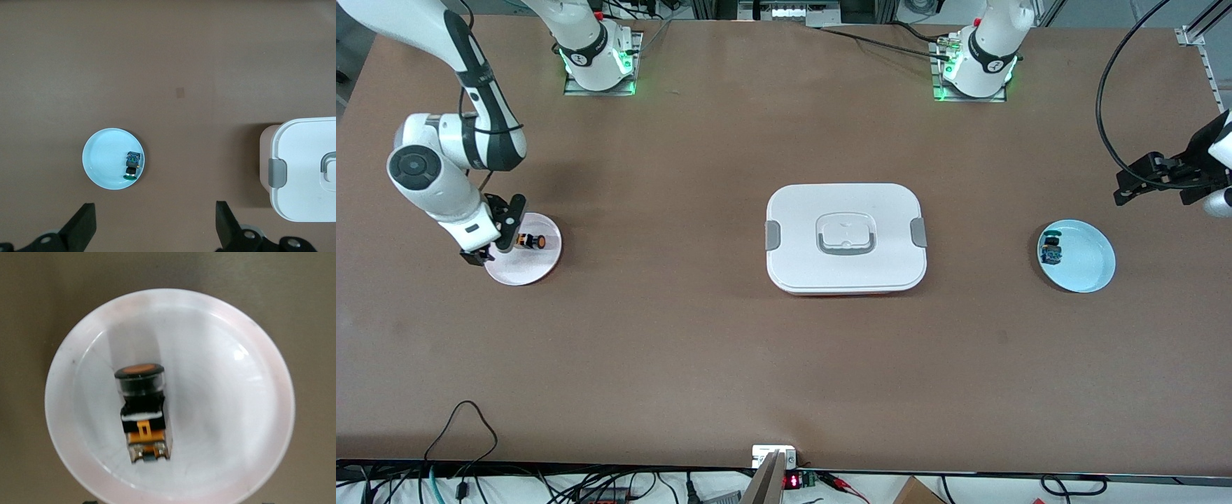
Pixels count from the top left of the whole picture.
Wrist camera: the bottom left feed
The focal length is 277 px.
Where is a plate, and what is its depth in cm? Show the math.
Position in the image: (269, 379)
Edge pixels: (45, 405), (295, 405)
Size in pixels = 295 - 45 = 250 px
True size: about 18.6 cm
Distance = focal length * true size / size in pixels = 277 * 18.6 / 250 = 20.6 cm
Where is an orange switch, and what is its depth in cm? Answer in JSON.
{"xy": [144, 416], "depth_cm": 18.7}
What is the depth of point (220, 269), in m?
0.19
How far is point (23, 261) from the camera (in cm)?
18.1
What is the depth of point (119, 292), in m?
0.19
